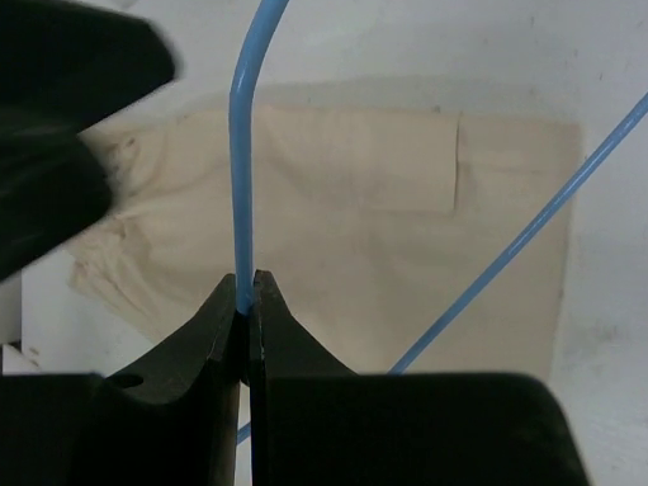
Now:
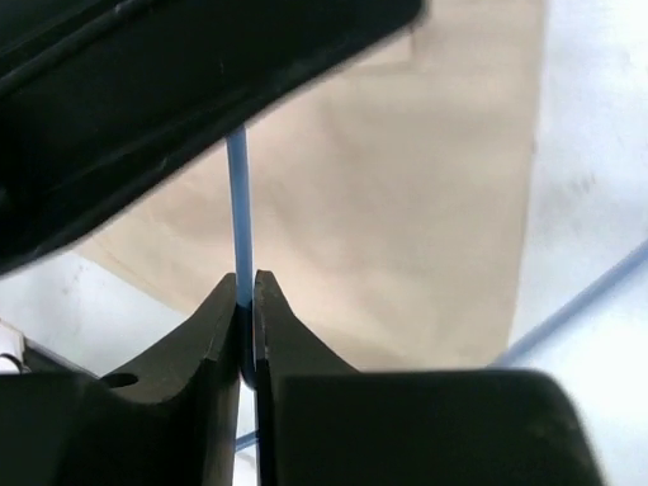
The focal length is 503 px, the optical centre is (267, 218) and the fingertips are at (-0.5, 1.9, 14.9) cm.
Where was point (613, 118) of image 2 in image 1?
[634, 279]
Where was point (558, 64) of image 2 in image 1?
[585, 227]
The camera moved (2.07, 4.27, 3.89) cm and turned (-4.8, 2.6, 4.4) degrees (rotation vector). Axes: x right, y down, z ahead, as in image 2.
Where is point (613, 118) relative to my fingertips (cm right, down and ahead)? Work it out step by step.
In image 1: (634, 279)
Lens distortion: small
Corrected for the turn = (634, 279) rotated by (4.8, -2.6, -4.4) degrees = (601, 209)
Shift in y = 209 - 118 = 91 px
Pixels from centre = 209 - 218 = -9 px
Depth = (focal length × move down - pixels from centre × move ahead) / shift = (503 × 4.27 - (-9) × 3.89) / 91 = (2147.81 - (-35.01)) / 91 = 2182.82 / 91 = 24.0 cm
Right of the camera ≈ 16.7 cm
Down from the camera ≈ -4.8 cm
From the fingertips = (right, down, depth) - fingertips = (16.7, -4.8, 24.0) - (-0.5, 1.9, 14.9) = (17.2, -6.7, 9.1) cm
Would closing now pinch that exact spot? no
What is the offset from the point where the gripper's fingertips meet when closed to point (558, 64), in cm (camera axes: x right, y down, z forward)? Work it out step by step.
In image 1: (585, 227)
Lens distortion: small
Corrected for the turn = (585, 227) rotated by (4.8, -2.6, -4.4) degrees = (553, 162)
Shift in y = 162 - 64 = 98 px
Pixels from centre = 162 - 218 = -56 px
Depth = (focal length × move down - pixels from centre × move ahead) / shift = (503 × 4.27 - (-56) × 3.89) / 98 = (2147.81 - (-217.84)) / 98 = 2365.65 / 98 = 24.1 cm
Right of the camera ≈ 14.1 cm
Down from the camera ≈ -7.5 cm
From the fingertips = (right, down, depth) - fingertips = (14.1, -7.5, 24.1) - (-0.5, 1.9, 14.9) = (14.6, -9.4, 9.2) cm
Would closing now pinch that exact spot? no
